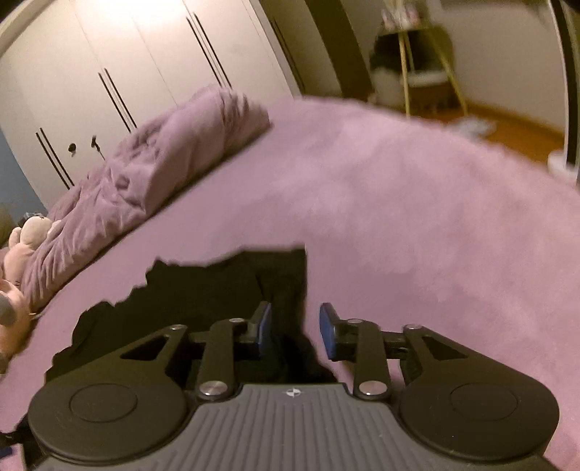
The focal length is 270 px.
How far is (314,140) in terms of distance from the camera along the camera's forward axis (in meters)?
0.49

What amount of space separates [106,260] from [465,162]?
2.339 ft

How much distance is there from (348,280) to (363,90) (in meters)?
3.46

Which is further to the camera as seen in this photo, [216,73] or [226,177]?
[216,73]

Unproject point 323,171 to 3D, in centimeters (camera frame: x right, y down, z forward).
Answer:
(4.3, -10.1, 37.1)

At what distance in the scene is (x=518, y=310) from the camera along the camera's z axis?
0.387 ft

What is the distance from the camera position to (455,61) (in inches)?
53.01

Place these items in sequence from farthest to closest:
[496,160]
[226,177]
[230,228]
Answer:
[226,177] → [230,228] → [496,160]

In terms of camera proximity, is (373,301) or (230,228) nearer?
(373,301)

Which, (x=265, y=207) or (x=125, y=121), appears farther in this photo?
(x=125, y=121)

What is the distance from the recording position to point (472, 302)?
14.1 centimetres

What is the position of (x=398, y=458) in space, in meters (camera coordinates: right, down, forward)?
(0.019, 0.038, 0.034)

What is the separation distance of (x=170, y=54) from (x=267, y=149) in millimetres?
1769

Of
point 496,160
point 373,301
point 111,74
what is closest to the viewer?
point 373,301

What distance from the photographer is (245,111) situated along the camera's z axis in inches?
26.40

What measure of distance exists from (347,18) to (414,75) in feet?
4.80

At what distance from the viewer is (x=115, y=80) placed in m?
1.47

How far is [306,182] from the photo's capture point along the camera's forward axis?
0.36 meters

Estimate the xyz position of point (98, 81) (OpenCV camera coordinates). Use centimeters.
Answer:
(-153.1, -127.4, 141.6)

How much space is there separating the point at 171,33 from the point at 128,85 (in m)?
0.53

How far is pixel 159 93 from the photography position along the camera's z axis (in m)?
1.66

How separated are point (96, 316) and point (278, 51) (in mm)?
2147

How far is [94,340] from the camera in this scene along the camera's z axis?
0.905 feet
